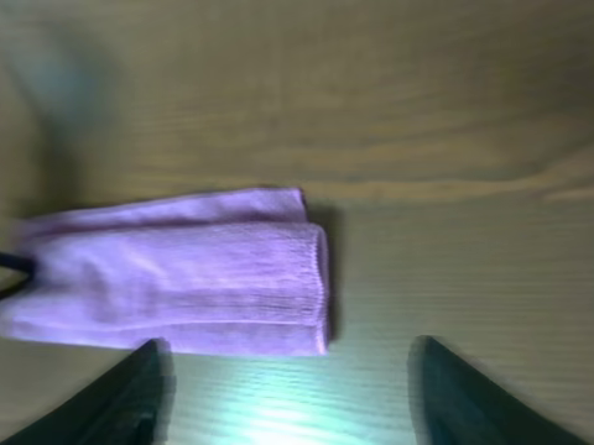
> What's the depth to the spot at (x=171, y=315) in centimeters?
32.6 centimeters
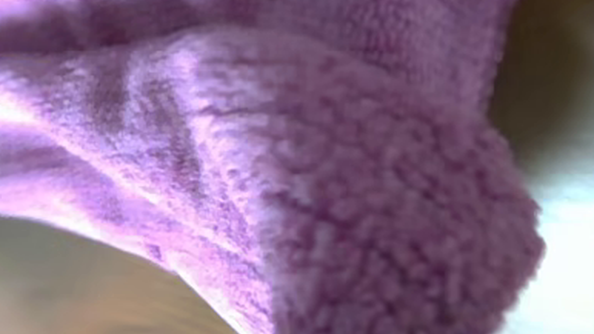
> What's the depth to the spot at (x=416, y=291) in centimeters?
7.4 centimeters
